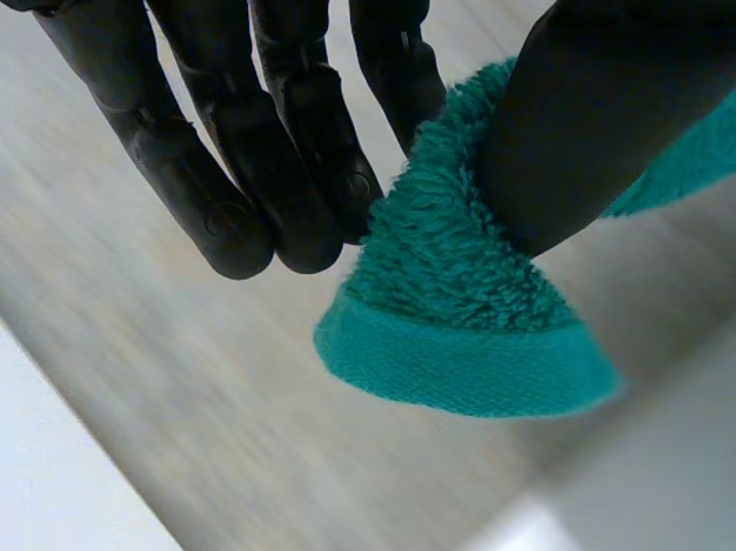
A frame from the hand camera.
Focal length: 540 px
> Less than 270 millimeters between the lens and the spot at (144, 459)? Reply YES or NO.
NO.
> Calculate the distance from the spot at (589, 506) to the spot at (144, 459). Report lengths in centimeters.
42.4 centimeters.
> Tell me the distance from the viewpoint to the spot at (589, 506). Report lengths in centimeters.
48.7 centimeters.
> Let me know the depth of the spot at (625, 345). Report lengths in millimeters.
526 millimeters.
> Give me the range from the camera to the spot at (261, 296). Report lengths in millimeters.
535 millimeters.
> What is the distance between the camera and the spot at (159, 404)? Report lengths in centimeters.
52.8 centimeters.
